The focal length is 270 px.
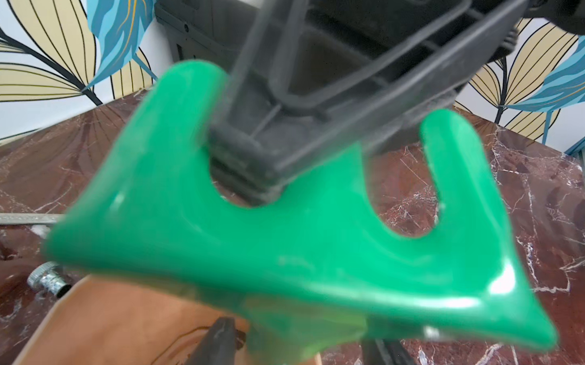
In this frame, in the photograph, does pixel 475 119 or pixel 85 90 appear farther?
pixel 475 119

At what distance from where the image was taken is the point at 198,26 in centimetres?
38.4

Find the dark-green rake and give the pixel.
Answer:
(288, 251)

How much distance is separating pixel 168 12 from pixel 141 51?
0.099m

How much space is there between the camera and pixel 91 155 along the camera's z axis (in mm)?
362

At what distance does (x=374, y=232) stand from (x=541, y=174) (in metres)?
0.587

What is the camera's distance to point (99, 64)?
1.422 feet

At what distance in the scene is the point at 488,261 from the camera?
0.044 meters

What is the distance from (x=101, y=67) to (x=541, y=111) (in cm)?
83.4

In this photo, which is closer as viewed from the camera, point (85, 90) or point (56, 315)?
point (56, 315)

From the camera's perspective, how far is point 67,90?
0.416 meters

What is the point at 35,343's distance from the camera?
4.95 inches

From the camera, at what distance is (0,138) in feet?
1.238

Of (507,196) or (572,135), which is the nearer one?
(507,196)

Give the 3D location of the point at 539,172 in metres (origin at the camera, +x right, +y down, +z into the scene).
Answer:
(0.429, -0.016, 0.461)

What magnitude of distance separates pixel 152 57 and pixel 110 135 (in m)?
0.186

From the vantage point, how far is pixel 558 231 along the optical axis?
0.378m

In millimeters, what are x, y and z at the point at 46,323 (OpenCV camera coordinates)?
(-114, 61, 129)
